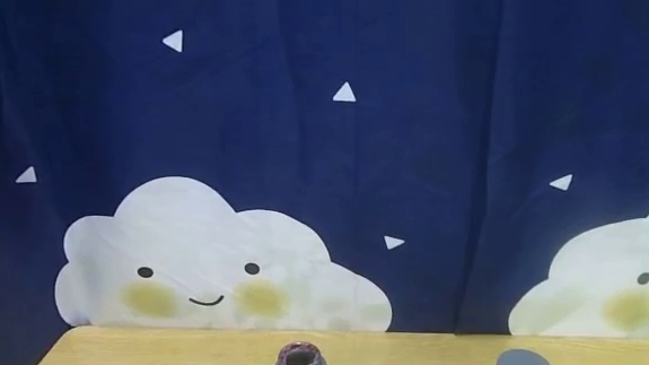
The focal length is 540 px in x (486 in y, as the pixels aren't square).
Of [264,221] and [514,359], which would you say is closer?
[514,359]

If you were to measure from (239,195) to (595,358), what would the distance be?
19.12 inches

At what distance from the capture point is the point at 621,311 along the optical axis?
0.642 m

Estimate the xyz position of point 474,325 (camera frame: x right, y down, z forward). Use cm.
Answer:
(19.1, 20.2, 66.4)

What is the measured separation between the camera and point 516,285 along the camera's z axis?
0.634 m

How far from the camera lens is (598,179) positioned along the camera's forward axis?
0.571m

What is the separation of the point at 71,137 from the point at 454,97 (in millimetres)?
411

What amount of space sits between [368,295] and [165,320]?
0.902 feet

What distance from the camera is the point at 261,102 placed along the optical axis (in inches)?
22.86

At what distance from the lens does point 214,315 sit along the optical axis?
709 mm

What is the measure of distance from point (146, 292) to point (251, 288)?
5.32 inches

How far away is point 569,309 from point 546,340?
0.057 m

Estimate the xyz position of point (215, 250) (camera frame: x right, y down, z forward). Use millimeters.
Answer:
(-133, 93, 666)

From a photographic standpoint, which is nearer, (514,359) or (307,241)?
(514,359)

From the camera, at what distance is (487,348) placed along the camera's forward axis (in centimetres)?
65.6

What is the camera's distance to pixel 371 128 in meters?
0.574

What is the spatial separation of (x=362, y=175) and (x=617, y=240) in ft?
1.015

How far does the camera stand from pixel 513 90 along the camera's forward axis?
0.531 m

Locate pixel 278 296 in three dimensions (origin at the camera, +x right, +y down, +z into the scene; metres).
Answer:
(-0.059, 0.162, 0.685)

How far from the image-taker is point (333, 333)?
0.705 metres
